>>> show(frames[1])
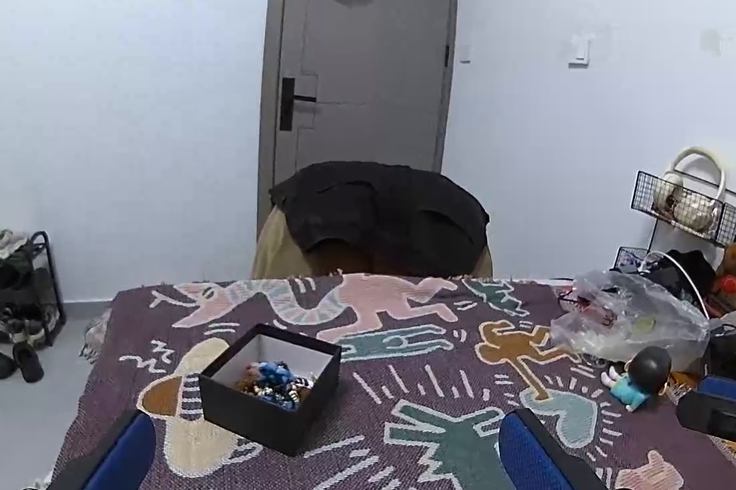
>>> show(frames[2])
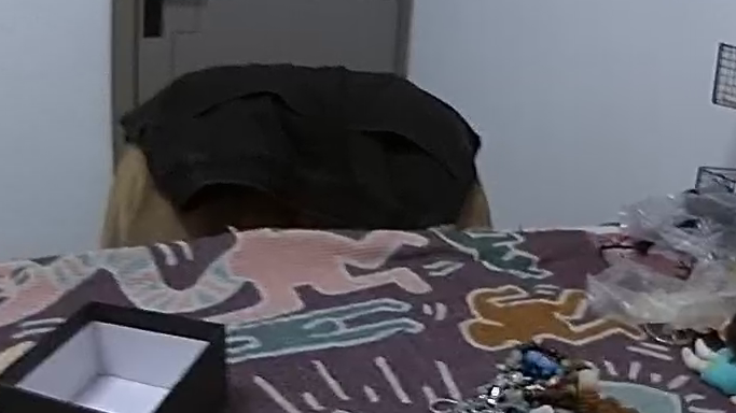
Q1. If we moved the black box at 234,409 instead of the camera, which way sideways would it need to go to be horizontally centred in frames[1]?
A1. right

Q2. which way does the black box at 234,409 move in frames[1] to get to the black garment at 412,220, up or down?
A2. up

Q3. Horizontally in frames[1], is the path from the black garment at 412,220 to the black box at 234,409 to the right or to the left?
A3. left

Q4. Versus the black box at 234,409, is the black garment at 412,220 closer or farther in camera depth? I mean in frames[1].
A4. farther

